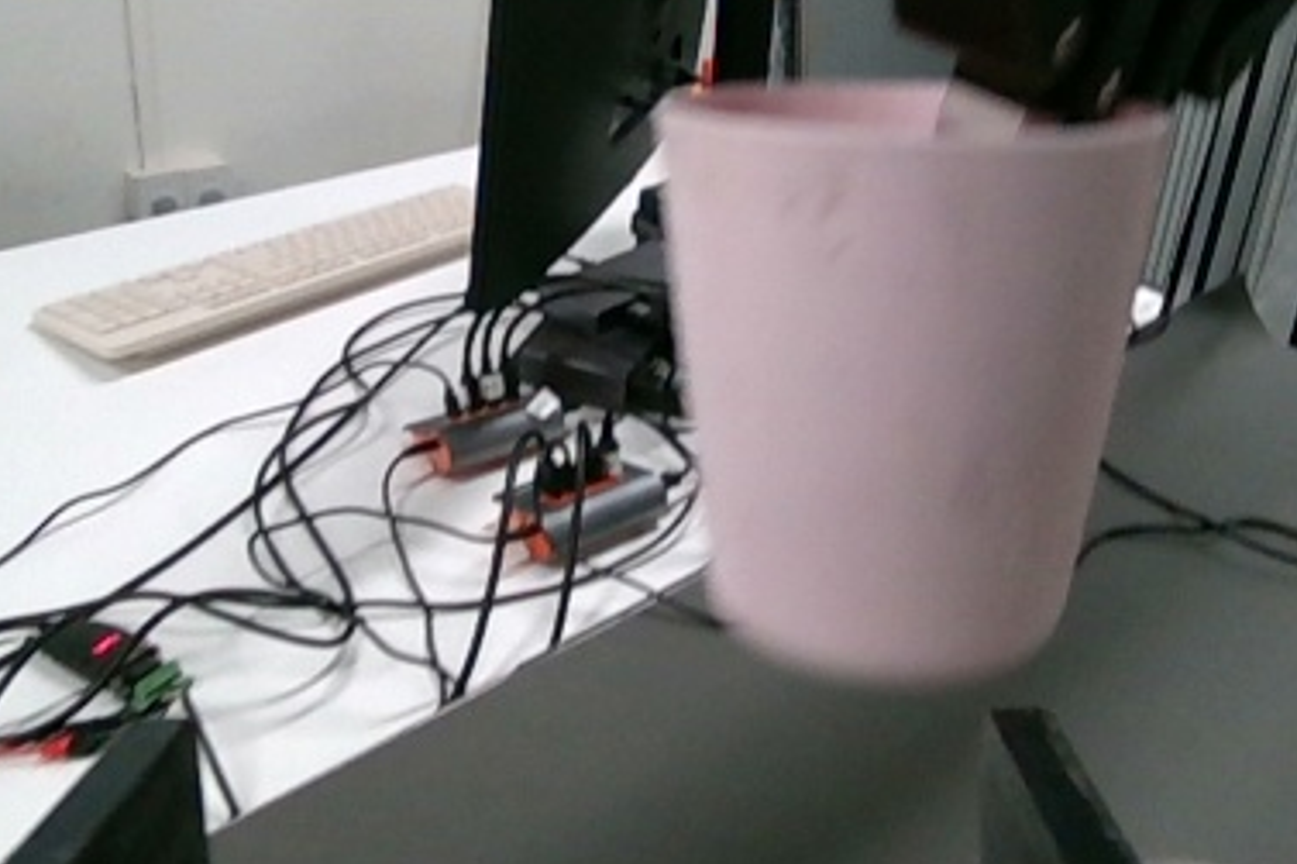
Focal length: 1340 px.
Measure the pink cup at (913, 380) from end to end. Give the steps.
Physical size ≈ 12.4 cm
Edge pixels: (913, 84), (913, 683)
Size in pixels = 683 − 84 = 599 px
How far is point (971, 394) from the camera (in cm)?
22.8
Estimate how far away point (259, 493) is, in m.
0.861
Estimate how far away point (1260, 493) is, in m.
0.950
